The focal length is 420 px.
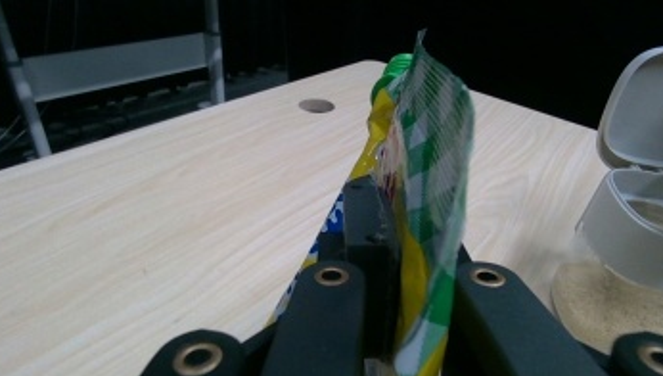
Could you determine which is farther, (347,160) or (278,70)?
(278,70)

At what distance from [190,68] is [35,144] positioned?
710 millimetres

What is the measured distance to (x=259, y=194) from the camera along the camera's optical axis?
1.279 feet

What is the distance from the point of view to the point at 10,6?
161.2 centimetres

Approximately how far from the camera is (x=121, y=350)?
0.817ft

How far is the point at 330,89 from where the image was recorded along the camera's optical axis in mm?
627

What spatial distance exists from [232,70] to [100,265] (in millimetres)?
2433

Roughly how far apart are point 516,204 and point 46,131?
2072 millimetres

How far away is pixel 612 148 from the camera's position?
0.272 metres

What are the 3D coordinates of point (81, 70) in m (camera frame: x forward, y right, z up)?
(1.571, -0.929, 0.440)

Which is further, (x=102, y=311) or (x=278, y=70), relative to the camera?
(x=278, y=70)

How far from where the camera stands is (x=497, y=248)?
0.349 meters

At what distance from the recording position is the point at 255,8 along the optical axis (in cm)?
248.4

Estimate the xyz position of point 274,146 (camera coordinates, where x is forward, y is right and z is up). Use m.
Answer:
(0.465, -0.062, 0.046)

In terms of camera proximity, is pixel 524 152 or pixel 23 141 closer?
pixel 524 152

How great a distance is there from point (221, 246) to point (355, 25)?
144.9 centimetres

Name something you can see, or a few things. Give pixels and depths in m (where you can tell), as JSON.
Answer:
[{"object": "jar", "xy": [660, 242], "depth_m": 0.212}, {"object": "film", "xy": [420, 192]}]

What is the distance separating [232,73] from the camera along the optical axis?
257.6cm
